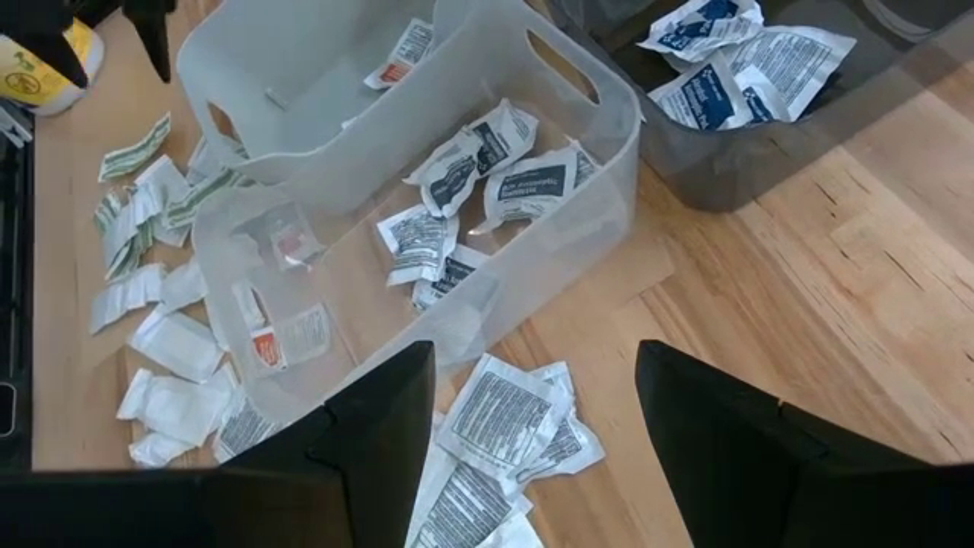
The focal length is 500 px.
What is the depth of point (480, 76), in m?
0.28
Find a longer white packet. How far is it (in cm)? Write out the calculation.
Location: (509, 410)
Edge pixels: (475, 466), (530, 375)
Size in pixels = sqrt((530 - 475)^2 + (466 - 375)^2) = 106 px
Real size: about 5.0 cm
Depth = focal length * real size / size in pixels = 500 * 5.0 / 106 = 23.6 cm
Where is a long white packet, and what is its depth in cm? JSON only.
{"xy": [417, 235], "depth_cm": 27.7}
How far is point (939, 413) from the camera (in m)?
0.18
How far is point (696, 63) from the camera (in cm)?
25.2
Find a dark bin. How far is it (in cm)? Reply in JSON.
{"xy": [719, 166], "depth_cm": 19.9}
